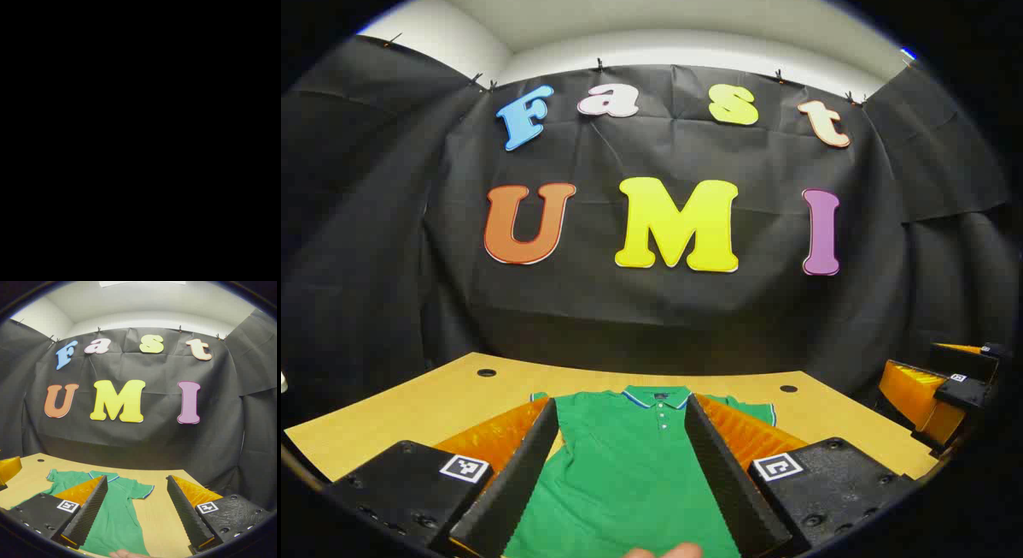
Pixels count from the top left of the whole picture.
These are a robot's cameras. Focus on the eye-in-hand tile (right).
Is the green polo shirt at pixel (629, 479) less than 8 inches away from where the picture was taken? Nope.
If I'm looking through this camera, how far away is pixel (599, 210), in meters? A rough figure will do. Its depth is about 0.77 meters.
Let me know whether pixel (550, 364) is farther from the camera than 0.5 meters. Yep.
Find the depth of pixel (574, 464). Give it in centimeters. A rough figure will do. 30 centimeters from the camera.
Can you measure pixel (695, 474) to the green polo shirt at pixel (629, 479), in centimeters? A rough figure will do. Straight line: 9 centimeters.
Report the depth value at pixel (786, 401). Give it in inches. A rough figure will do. The depth is 21 inches.
